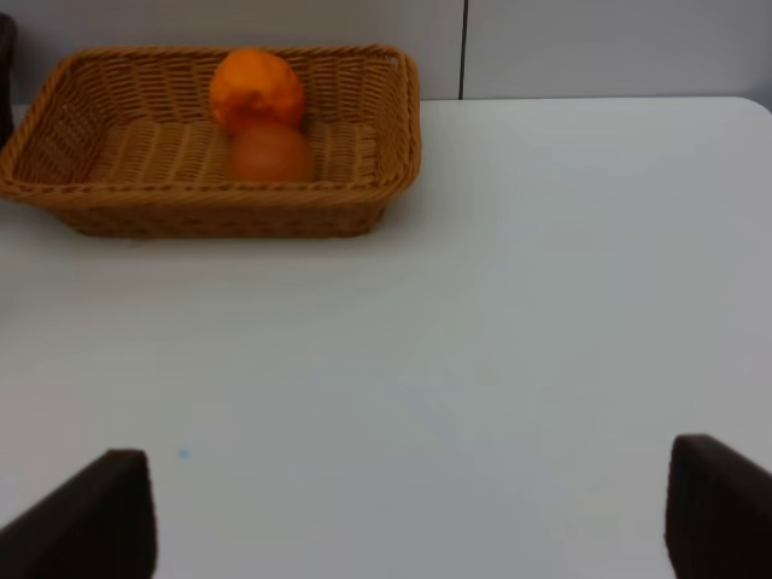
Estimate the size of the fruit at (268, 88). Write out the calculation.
True size ≈ 7.3 cm
Endpoints: (210, 94), (302, 85)
Size in pixels = √((302 - 210)² + (94 - 85)²) = 92 px
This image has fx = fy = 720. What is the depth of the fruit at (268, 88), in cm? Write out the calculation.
Distance from the camera = focal length · true size / size in pixels = 720 · 7.3 / 92 = 57.1 cm
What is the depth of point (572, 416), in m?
0.441
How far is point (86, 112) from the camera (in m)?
0.617
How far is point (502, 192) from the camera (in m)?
0.587
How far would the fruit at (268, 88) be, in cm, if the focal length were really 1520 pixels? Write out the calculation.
Distance from the camera = focal length · true size / size in pixels = 1520 · 7.3 / 92 = 120.6 cm
